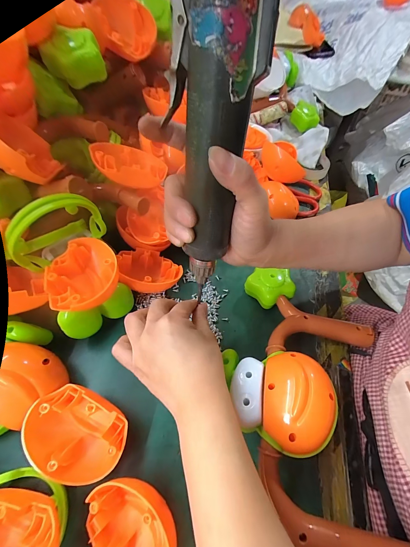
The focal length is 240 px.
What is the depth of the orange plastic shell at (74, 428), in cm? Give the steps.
Endpoints: (20, 434), (127, 434)
True size ≈ 10.6 cm
Apparent size = 127 − 20 = 107 px
Distance from the camera = focal length × true size ÷ apparent size = 240 × 10.6 ÷ 107 = 23.8 cm
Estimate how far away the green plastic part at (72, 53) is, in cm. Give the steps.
Endpoints: (41, 58), (103, 58)
True size ≈ 7.3 cm
Apparent size = 103 − 41 = 62 px
Distance from the camera = focal length × true size ÷ apparent size = 240 × 7.3 ÷ 62 = 28.3 cm
